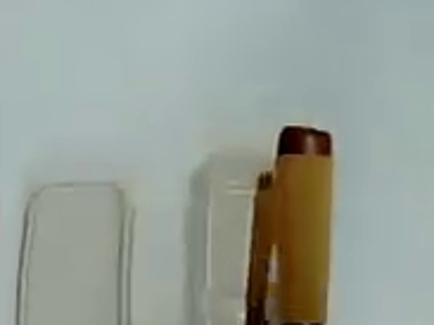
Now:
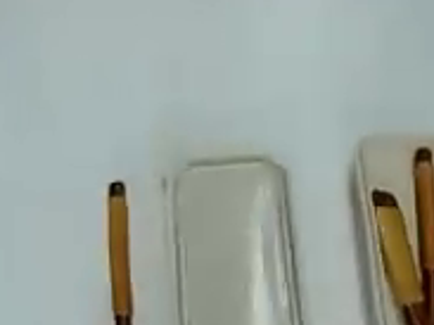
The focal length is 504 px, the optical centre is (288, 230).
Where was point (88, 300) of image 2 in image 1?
out of view
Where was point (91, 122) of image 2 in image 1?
out of view
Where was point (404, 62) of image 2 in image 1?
[283, 80]
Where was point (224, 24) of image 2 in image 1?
[107, 41]
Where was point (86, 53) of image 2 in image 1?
out of view
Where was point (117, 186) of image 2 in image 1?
out of view
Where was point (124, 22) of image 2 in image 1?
[19, 39]
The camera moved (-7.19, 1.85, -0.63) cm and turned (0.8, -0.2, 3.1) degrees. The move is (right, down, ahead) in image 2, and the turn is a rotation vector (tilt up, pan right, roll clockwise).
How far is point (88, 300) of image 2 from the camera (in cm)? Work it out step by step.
In image 1: out of view, so can't triangulate
Estimated depth ≈ 20.6 cm
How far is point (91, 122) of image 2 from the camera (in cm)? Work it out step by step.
In image 1: out of view, so can't triangulate
Estimated depth ≈ 23.9 cm
